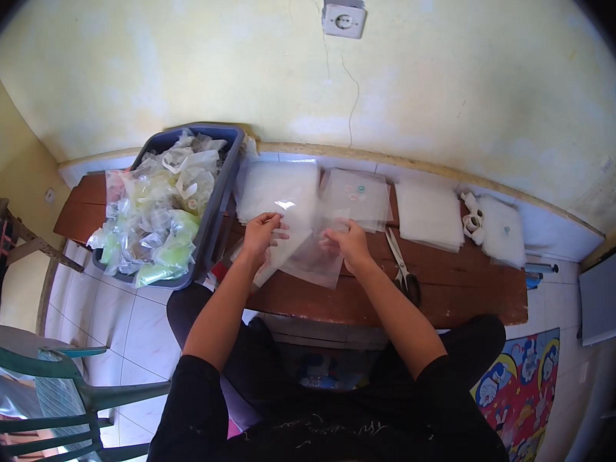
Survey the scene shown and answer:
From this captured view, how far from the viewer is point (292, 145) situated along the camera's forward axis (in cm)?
69.2

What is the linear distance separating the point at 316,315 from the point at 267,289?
132 millimetres

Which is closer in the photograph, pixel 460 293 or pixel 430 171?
pixel 460 293

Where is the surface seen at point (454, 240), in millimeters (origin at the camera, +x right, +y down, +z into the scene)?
(429, 24, 594)

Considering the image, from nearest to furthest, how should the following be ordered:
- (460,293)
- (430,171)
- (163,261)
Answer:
(163,261), (460,293), (430,171)

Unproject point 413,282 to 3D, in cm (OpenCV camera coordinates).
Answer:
(27.0, 12.9, 54.9)

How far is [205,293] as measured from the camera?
485mm

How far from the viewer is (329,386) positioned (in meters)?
0.677

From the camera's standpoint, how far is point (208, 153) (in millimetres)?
570

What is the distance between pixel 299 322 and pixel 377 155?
24.62 inches

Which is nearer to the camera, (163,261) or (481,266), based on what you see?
(163,261)

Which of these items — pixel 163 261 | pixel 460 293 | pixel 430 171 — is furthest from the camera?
pixel 430 171

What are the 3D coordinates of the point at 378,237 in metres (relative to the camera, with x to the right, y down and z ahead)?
(0.188, 0.017, 0.612)

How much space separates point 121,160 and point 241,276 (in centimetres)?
84.6

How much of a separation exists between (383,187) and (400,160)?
0.114 m

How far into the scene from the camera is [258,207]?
25.53 inches

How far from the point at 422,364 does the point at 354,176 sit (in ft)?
1.762

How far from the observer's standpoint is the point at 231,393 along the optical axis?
1.219ft

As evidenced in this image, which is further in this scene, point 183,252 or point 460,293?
point 460,293

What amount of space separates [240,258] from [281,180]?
1.071 ft

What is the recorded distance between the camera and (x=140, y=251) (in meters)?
0.414

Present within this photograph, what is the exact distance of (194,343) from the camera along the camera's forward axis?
0.323 metres

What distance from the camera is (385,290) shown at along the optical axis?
0.404 metres
